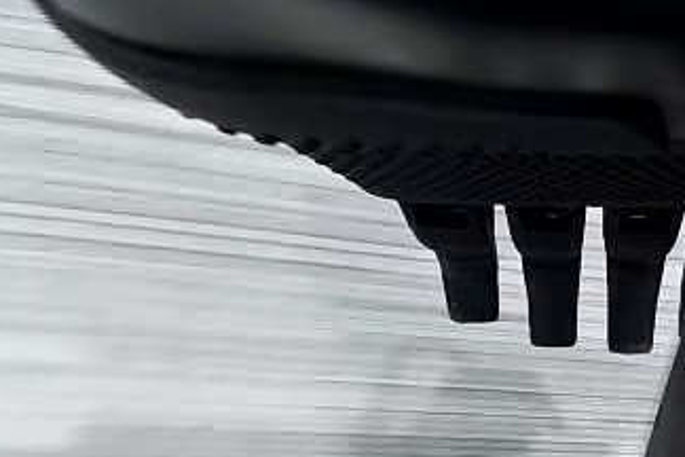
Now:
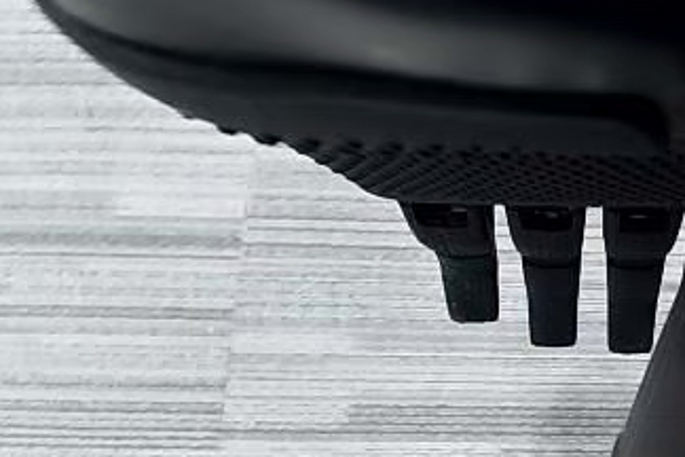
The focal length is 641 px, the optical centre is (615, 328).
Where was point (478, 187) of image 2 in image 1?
on the gripper
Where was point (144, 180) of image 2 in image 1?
out of view
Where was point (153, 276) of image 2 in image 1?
out of view
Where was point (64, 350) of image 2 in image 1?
out of view
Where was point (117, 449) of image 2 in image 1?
out of view
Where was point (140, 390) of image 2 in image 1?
out of view
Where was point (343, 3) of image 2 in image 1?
on the gripper
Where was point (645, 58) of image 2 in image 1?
on the gripper
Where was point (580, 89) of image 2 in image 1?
on the gripper
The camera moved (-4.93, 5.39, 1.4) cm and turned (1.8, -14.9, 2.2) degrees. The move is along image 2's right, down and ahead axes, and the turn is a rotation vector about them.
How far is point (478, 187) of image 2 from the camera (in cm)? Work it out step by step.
In image 1: it moves with the camera, so can't triangulate
Depth ≈ 8.3 cm
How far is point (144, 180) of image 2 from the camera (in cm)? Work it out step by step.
In image 1: out of view, so can't triangulate
Depth ≈ 61.1 cm
